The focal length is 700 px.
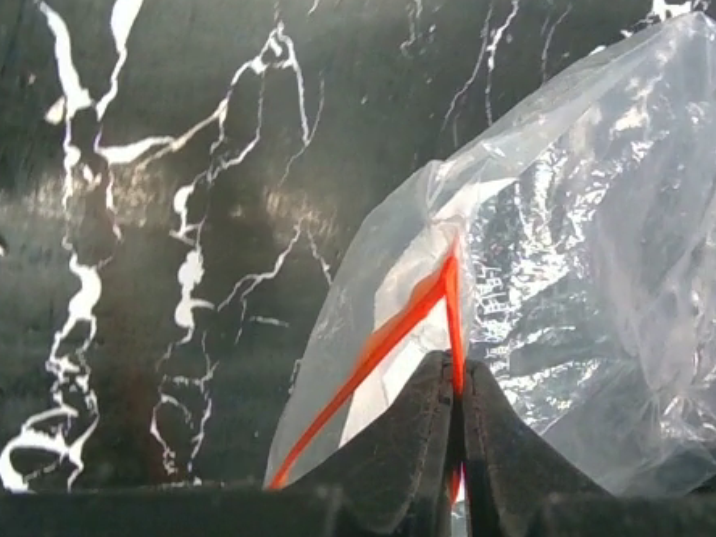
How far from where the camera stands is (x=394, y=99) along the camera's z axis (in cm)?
26.7

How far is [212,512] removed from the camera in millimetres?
34

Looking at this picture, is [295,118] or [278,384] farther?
[278,384]

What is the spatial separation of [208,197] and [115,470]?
10.9 cm

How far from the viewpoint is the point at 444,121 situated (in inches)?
11.04

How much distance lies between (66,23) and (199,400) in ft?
0.452

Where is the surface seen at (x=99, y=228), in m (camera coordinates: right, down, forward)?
(-0.081, -0.013, 0.238)

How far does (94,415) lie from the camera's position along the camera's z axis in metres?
0.260

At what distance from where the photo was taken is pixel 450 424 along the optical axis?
112 millimetres

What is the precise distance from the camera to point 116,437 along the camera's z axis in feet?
0.879

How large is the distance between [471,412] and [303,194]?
0.169 m

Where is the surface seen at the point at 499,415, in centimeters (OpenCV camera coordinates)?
(2.2, 2.2, 10.3)

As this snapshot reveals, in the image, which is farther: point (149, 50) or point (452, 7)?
point (452, 7)

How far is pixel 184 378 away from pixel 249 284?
0.139 feet

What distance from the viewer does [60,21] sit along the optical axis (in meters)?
0.212

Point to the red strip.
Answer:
(376, 355)

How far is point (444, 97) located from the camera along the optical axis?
0.906 feet

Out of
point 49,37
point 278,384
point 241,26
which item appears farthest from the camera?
point 278,384
